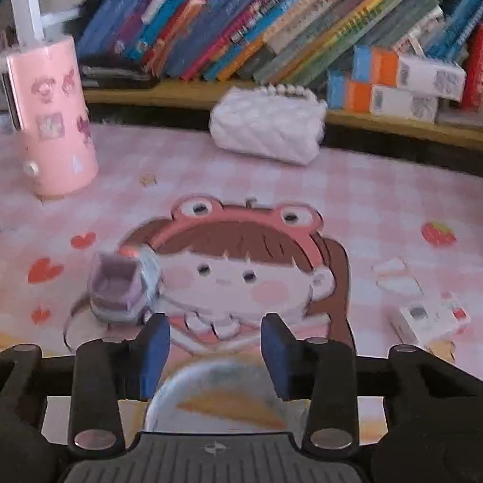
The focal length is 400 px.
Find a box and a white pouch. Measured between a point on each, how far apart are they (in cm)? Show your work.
Box: pixel (428, 77), depth: about 41.6 cm
White pouch: pixel (279, 123), depth: about 41.9 cm
Gap across the image: about 20.6 cm
Depth gap = 41.9 - 41.6 = 0.3 cm
Total distance = sqrt(gap across the image^2 + depth gap^2) = sqrt(20.6^2 + 0.3^2) = 20.6 cm
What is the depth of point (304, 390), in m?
0.09
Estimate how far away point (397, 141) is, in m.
0.47
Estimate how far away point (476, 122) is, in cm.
43.8
